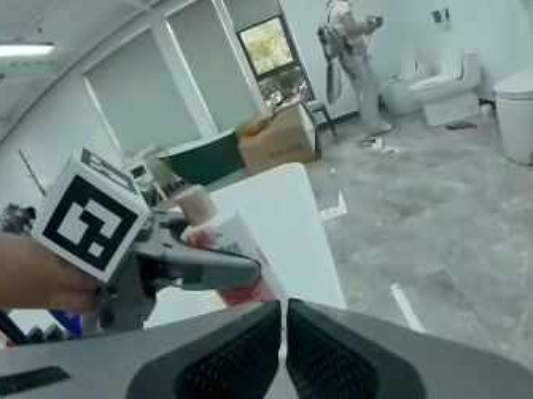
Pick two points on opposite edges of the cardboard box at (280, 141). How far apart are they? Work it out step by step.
Actual span ≈ 85.1 cm
Endpoints: (244, 157), (314, 127)
Span in pixels = √((314 − 244)² + (157 − 127)²) = 76 px
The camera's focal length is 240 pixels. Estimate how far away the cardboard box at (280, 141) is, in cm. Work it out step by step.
Depth = focal length × actual span / span in pixels = 240 × 85.1 / 76 = 268.7 cm
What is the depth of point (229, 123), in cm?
388.0
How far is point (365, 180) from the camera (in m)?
1.82
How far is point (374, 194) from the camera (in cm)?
160.5
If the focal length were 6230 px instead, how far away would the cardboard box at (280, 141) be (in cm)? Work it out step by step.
Depth = focal length × actual span / span in pixels = 6230 × 85.1 / 76 = 6976.0 cm
